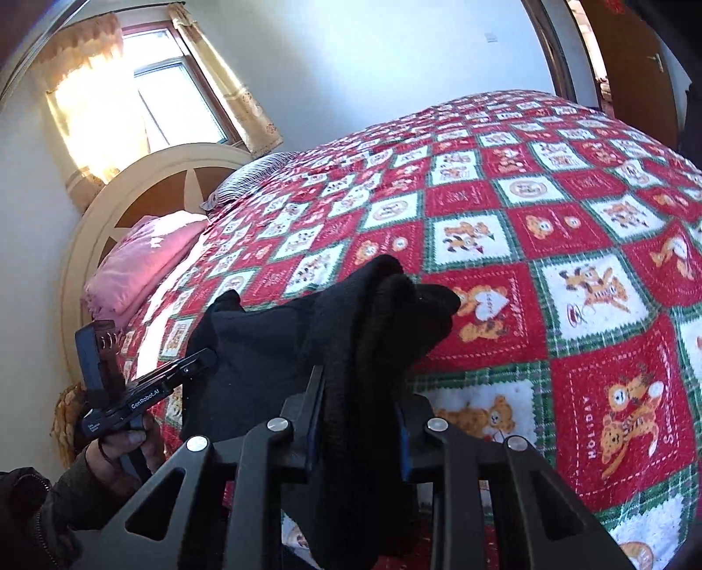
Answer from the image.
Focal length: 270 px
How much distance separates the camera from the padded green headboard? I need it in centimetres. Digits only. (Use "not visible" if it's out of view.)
not visible
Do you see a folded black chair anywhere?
No.
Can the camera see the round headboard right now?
Yes.
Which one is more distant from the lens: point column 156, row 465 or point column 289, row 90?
point column 289, row 90
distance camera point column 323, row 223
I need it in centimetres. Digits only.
44.9
